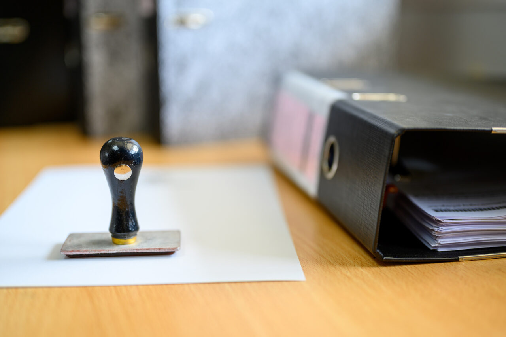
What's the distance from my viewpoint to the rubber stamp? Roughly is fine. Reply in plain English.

I'd say 45cm.

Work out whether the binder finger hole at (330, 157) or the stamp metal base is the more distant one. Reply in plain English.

The binder finger hole is further away.

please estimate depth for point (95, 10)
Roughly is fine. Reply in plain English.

Approximately 68cm.

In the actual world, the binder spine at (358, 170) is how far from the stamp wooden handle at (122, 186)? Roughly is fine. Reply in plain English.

About 15cm.

